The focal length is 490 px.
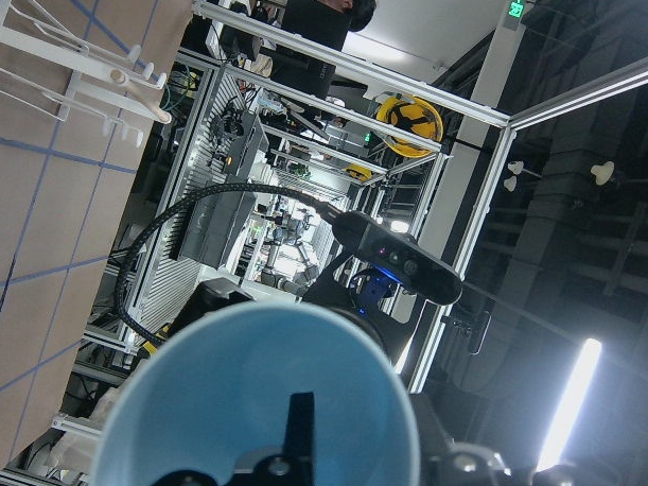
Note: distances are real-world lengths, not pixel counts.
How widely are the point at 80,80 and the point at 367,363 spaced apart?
883mm

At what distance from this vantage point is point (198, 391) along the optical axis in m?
0.15

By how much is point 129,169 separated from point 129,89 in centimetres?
66.6

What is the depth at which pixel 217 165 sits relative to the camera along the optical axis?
236.5 cm

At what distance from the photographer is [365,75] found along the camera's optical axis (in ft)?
4.52

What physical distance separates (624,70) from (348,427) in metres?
0.99

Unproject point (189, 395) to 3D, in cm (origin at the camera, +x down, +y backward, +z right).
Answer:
(4.5, -14.6, -4.0)

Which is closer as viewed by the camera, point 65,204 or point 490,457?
point 490,457

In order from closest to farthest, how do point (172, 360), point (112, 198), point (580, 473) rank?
point (580, 473)
point (172, 360)
point (112, 198)

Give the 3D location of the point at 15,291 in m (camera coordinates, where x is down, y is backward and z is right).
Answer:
(0.088, -0.895, -0.565)

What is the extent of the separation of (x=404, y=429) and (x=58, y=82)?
87.0 cm

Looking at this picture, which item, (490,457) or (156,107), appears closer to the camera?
(490,457)

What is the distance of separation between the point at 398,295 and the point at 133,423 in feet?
0.66

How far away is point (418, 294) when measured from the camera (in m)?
0.29

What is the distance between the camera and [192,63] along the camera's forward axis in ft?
6.21

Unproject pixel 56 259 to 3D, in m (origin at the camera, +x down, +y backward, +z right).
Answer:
(0.034, -1.018, -0.555)

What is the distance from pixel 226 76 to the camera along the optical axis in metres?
1.99

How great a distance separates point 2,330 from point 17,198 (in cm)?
27.0

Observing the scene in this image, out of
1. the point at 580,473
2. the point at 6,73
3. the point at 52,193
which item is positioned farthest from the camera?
the point at 52,193

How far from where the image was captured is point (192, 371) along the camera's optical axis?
0.14m

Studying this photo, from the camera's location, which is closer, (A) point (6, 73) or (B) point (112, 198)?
(A) point (6, 73)

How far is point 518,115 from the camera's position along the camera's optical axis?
131.4 cm

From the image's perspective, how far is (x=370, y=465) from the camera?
0.14 meters
